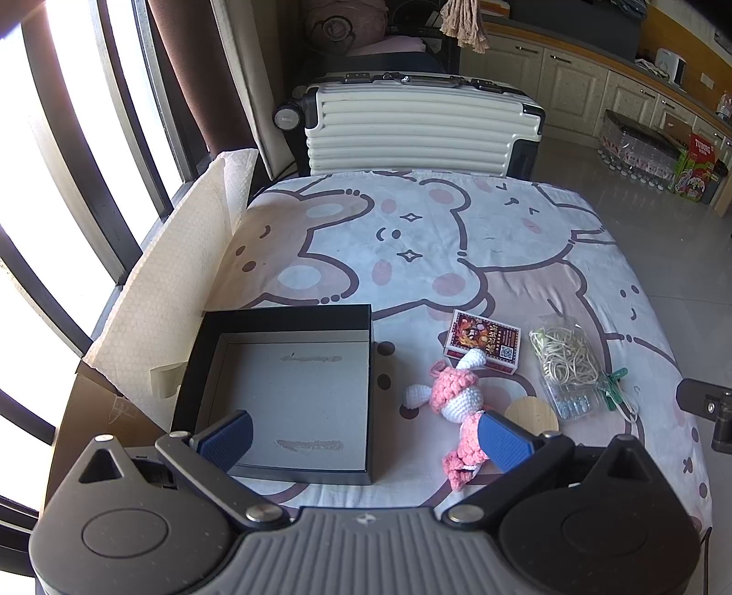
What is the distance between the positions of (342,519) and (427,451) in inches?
10.54

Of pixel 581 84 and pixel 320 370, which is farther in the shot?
pixel 581 84

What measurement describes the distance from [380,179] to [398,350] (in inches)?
14.63

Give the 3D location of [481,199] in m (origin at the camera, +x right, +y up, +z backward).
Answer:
(0.208, 0.242, -0.554)

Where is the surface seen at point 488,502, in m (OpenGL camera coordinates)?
(0.026, -0.035, -0.063)

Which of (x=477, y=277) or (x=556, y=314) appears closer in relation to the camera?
(x=556, y=314)

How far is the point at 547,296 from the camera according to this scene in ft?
1.36

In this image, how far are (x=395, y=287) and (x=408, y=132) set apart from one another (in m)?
0.36

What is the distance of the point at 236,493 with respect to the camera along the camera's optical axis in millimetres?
66

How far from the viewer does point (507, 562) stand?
4.5 centimetres

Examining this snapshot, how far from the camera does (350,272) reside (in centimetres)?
44.8

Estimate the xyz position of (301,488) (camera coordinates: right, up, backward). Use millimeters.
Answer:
(-60, -144, -293)

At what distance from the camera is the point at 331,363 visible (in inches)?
14.42

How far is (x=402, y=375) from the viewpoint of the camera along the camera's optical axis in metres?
0.36

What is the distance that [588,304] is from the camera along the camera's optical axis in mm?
399

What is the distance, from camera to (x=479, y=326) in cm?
38.5

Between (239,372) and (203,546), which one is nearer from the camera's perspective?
(203,546)

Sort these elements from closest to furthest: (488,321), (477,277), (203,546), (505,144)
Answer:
(203,546) → (488,321) → (477,277) → (505,144)

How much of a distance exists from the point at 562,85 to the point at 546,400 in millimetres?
2442

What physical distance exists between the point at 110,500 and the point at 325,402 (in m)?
0.29

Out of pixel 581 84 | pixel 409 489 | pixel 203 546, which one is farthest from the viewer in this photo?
pixel 581 84

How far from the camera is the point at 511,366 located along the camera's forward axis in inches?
13.88

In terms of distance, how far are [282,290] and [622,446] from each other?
41.2cm
